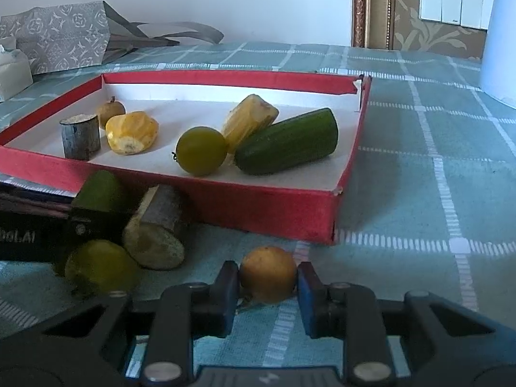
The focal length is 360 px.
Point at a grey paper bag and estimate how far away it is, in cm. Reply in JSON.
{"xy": [58, 37], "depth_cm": 53.5}
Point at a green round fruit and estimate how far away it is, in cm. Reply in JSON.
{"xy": [101, 267], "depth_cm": 15.3}
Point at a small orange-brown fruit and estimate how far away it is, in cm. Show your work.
Location: (269, 274)
Edges: (268, 246), (268, 304)
Span in the image = 304 - 246 = 58 px
Physical span ~ 2.4 cm
Depth = focal length * physical span / span in the image = 360 * 2.4 / 58 = 14.9 cm
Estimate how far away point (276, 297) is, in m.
0.139
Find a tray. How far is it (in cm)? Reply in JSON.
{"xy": [269, 219], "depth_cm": 19.1}
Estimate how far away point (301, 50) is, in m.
0.566
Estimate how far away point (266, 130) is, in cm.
24.6
